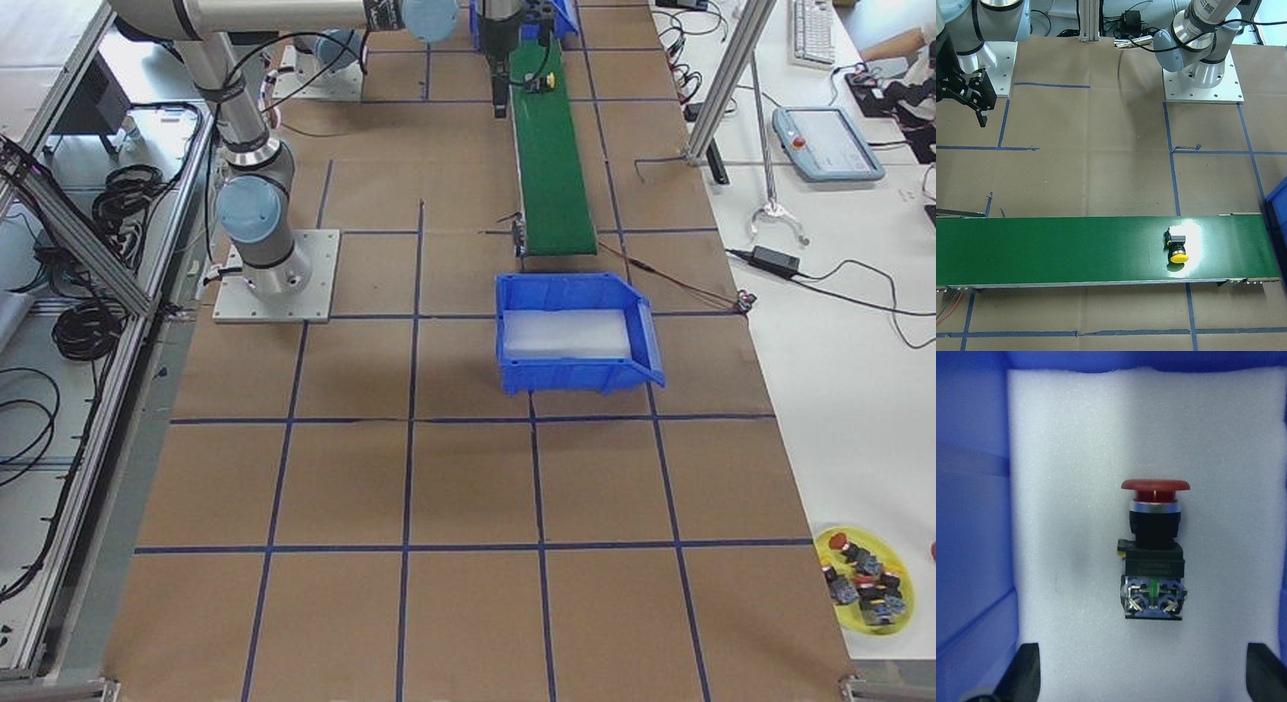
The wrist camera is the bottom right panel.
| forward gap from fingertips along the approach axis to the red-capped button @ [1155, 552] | 3.0 cm |
